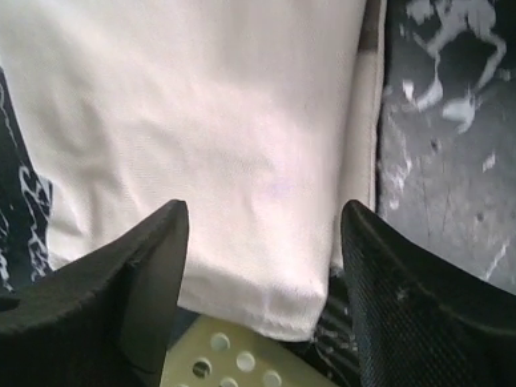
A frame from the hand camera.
Quick one: lateral offset from the jaws to the white glove at pixel (176, 48)? Answer in inches. Answer in a sentence.
To line the gripper up with the white glove at pixel (176, 48), it needs to move 1.2 inches left.
Along the gripper's forward direction, how far do the fingertips have left to the white glove at pixel (176, 48)? Answer in inches. Answer in a sentence.
Projected onto the approach axis, the distance from the fingertips to the white glove at pixel (176, 48) comes to 2.1 inches.
